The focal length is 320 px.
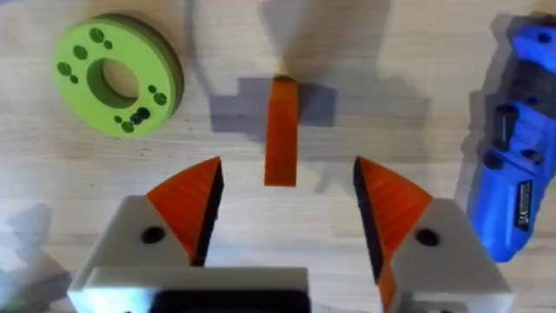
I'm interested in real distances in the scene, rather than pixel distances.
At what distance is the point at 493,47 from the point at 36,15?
33.4 cm

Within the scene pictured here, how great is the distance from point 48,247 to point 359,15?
39.1 cm

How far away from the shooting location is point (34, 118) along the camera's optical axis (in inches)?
10.69

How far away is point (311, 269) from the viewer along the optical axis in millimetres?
352

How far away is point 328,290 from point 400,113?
225 mm

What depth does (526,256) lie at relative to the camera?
0.333 metres

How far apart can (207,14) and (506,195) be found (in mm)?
265

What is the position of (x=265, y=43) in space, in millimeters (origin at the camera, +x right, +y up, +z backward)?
(-12, 81, -236)

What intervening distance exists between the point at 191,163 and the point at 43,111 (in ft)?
0.425

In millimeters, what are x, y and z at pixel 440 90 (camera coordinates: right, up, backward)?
(124, 48, -249)

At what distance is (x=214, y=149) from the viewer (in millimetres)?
281

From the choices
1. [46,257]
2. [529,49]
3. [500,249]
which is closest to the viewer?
[529,49]

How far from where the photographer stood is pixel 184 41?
9.32 inches

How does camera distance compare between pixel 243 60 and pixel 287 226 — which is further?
pixel 287 226

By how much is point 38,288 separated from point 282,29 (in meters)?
0.418

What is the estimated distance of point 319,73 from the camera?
24.6 centimetres

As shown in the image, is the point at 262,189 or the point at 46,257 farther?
the point at 46,257

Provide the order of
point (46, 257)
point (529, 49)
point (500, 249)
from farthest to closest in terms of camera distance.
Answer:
point (46, 257) → point (500, 249) → point (529, 49)

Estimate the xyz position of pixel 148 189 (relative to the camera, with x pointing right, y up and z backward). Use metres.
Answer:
(-0.129, -0.036, -0.305)

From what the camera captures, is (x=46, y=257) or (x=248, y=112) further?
(x=46, y=257)

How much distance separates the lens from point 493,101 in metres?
0.252

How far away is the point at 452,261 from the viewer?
111 millimetres

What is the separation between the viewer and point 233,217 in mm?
319
